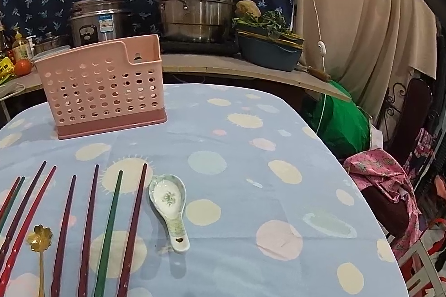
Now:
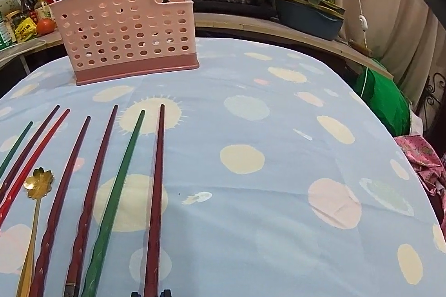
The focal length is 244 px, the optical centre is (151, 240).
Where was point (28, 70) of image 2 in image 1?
[8, 116]
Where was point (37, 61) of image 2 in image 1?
[15, 105]
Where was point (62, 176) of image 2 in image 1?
[60, 232]
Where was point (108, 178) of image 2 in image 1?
[98, 234]
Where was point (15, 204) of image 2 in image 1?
[20, 255]
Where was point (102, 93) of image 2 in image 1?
[83, 150]
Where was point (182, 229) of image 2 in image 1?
[158, 273]
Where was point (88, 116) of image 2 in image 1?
[74, 176]
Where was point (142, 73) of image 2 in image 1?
[116, 129]
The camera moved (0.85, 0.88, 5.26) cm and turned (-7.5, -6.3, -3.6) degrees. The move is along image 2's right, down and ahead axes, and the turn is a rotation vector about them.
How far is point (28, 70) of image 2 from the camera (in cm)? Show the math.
Match in image 1: (8, 116)
Lens distortion: too large to triangulate
Depth by eye ≈ 53.5 cm
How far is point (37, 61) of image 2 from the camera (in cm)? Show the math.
Match in image 1: (15, 105)
Lens distortion: too large to triangulate
Depth by eye ≈ 57.6 cm
